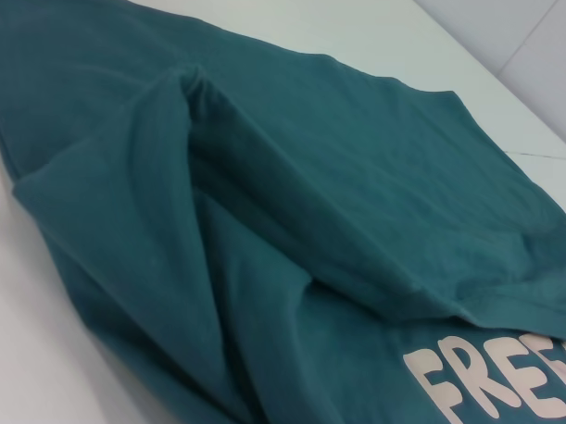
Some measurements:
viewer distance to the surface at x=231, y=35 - 49 centimeters
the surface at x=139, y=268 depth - 23 centimeters
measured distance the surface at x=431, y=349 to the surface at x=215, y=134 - 17 centimeters
